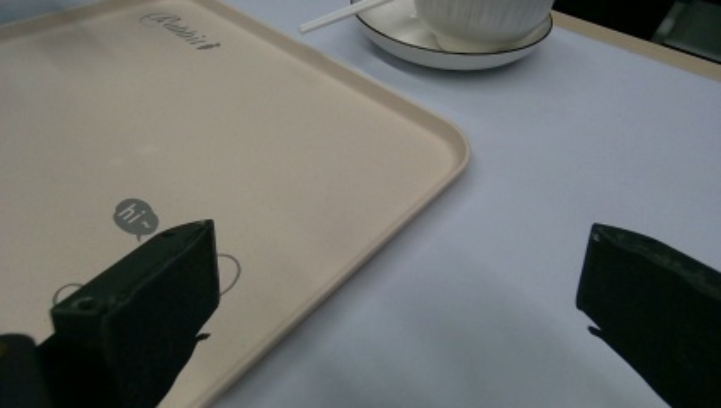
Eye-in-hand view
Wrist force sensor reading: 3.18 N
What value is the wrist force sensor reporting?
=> The wrist force sensor reads 3.18 N.
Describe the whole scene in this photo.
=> A beige tray with rounded corners and grey printed designs lies on a pale, bluish-white surface. Behind it, a white ribbed cup or bowl sits on a dark-rimmed saucer, with a thin white stick beside it. Two dark gripper fingers reach in from the lower left and right.
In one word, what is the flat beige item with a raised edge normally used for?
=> Carrying
Roughly how far is the tray at column 449, row 140 from the point at column 87, row 179 in the actual scene?
=> 22.7 cm
Which is farther out, the point at column 391, row 313 or the tray at column 449, row 140?
=> The tray at column 449, row 140
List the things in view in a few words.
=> Tray, saucer, cup or bowl, white stick, gripper fingers
Is the point at column 162, row 242 further away from the camera than the point at column 87, row 179? True or false?
=> False
